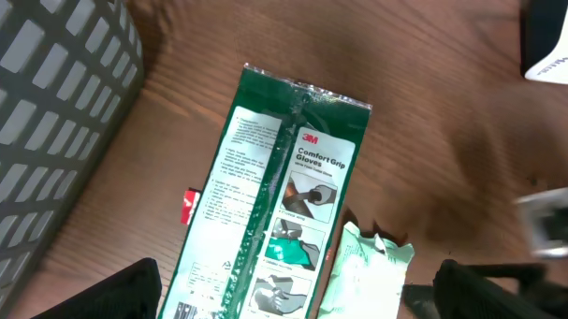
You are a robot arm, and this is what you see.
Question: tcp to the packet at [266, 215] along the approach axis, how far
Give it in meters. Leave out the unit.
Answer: 0.173

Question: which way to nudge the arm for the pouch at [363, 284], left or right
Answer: right

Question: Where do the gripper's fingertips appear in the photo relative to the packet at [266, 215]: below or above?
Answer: below

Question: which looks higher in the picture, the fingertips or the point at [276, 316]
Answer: the fingertips

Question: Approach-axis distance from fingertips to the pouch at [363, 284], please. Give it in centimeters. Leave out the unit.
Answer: 14.5

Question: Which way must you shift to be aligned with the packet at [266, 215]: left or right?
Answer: left

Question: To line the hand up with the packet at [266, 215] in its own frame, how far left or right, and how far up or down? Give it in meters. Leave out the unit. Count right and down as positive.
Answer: -0.028, 0.097

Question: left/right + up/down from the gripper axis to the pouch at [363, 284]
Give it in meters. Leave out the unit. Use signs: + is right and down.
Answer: 0.067, 0.158

